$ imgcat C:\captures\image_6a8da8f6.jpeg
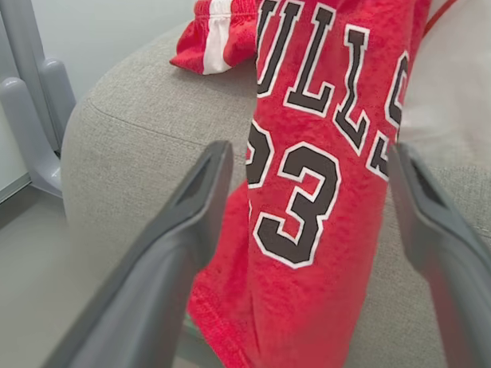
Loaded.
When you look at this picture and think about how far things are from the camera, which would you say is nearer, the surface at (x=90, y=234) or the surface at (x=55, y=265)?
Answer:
surface at (x=90, y=234)
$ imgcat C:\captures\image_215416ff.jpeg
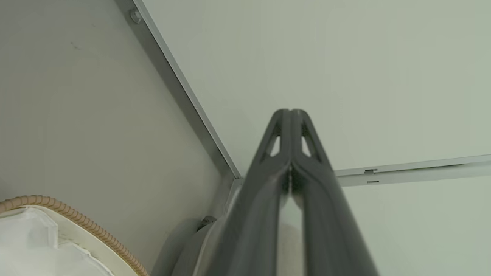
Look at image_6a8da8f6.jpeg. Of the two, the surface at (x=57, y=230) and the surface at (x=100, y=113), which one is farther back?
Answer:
surface at (x=57, y=230)
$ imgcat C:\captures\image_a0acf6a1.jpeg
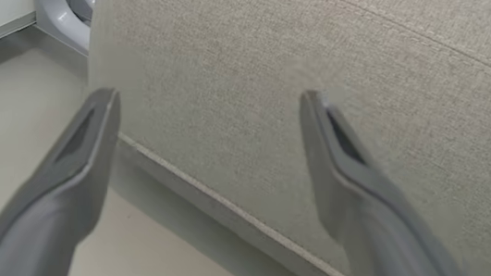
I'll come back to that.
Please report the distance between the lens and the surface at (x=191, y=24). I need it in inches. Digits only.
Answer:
13.5
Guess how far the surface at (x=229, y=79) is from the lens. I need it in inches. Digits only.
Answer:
13.5
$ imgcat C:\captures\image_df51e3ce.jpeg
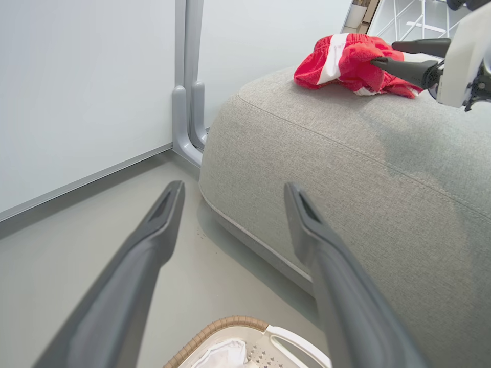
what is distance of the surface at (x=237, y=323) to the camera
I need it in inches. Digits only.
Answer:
10.9
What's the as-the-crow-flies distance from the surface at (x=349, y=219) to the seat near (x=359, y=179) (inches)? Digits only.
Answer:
2.0
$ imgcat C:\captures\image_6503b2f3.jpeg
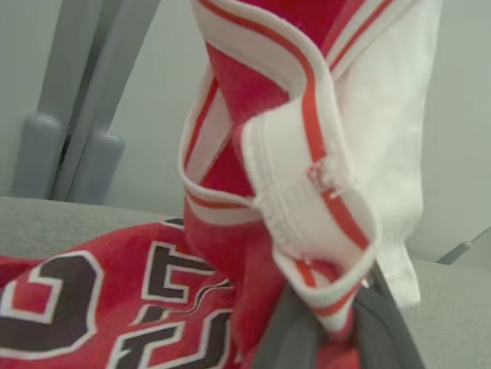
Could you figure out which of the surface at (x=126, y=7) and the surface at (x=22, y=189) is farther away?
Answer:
surface at (x=22, y=189)
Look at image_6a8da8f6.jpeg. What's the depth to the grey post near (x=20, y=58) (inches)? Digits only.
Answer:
23.3
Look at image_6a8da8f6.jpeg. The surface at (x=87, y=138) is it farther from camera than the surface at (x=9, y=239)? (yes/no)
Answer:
no
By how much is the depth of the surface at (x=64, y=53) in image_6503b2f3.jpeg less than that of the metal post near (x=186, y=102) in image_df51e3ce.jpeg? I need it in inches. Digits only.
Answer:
7.1
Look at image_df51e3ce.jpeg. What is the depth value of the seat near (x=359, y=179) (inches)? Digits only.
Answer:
12.0
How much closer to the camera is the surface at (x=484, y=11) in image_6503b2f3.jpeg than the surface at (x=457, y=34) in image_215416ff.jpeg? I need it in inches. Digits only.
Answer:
2.9
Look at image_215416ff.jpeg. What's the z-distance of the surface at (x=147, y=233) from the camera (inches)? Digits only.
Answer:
24.6
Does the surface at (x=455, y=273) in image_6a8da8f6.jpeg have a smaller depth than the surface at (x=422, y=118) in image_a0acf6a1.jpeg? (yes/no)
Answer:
yes
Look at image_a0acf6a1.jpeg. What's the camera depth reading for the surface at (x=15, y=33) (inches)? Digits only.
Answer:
25.0
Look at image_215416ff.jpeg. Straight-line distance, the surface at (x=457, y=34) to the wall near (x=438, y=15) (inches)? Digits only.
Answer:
2.4
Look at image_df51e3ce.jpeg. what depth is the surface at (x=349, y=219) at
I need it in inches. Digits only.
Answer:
12.5
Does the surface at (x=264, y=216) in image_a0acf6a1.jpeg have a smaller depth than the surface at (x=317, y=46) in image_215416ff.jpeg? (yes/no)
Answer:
yes
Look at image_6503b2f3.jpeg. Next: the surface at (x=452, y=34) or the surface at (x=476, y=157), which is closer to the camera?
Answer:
surface at (x=452, y=34)
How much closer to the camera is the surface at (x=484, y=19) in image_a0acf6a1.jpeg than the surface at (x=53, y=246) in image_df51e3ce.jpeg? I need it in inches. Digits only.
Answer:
4.2
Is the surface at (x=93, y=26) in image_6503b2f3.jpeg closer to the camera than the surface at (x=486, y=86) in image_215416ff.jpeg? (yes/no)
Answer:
yes
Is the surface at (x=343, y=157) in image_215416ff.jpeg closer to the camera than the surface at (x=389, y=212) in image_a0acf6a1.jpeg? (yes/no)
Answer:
no
